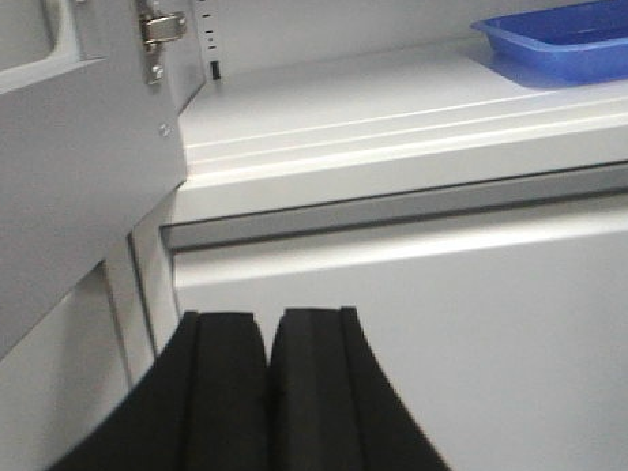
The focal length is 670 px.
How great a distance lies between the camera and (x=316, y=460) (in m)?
0.08

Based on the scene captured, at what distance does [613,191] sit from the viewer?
46.0 cm

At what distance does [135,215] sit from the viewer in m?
0.36

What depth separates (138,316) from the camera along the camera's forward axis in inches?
19.14

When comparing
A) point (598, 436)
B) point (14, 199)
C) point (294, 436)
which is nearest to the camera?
point (294, 436)

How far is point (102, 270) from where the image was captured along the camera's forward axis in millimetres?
469

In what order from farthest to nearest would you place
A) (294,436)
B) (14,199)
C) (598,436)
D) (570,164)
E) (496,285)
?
(598,436) → (496,285) → (570,164) → (14,199) → (294,436)

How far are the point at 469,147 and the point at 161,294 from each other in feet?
0.76

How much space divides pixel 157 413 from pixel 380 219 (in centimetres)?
38.8

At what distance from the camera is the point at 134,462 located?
0.246 ft

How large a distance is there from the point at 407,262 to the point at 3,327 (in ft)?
0.95

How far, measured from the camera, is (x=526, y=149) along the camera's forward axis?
441 mm

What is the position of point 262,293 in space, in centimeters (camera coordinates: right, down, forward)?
(-3.7, 4.1, 47.7)

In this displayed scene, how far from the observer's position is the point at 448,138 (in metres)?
0.46

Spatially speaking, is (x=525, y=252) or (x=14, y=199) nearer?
(x=14, y=199)

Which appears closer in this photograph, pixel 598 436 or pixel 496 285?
pixel 496 285

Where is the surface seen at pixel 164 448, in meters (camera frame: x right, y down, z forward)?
(-0.017, 0.024, 0.079)

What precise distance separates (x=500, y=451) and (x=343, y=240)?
209 mm

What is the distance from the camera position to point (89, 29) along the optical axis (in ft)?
1.11

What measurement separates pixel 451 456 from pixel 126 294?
0.910 ft

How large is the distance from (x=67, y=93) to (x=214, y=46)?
565mm

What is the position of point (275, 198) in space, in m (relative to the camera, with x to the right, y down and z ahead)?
(-0.026, -0.025, 0.450)

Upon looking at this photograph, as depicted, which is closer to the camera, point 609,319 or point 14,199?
point 14,199
